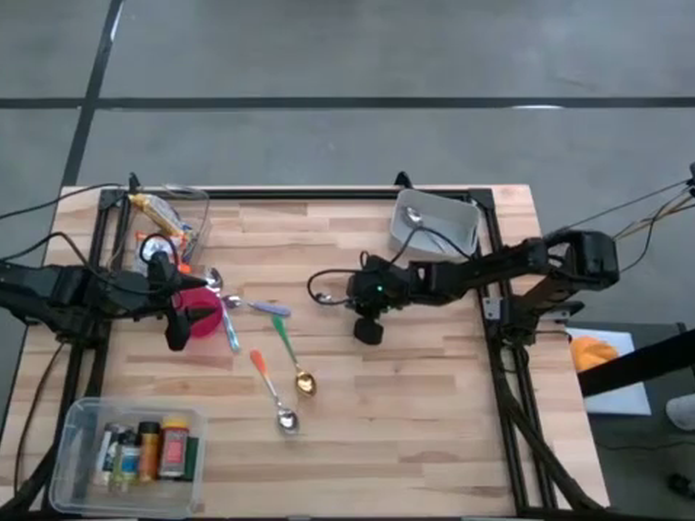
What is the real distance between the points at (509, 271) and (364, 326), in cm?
30.7
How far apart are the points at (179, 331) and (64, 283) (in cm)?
19.4
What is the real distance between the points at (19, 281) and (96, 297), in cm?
12.3
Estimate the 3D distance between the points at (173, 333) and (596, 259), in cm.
65.6
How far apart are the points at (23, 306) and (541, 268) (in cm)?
88.3
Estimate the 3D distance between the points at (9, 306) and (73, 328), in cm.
11.7
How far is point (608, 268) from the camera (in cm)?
65.7
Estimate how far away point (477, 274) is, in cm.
77.1
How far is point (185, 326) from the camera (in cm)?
77.2
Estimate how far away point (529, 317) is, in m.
0.871
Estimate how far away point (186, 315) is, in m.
0.800
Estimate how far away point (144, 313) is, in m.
0.788
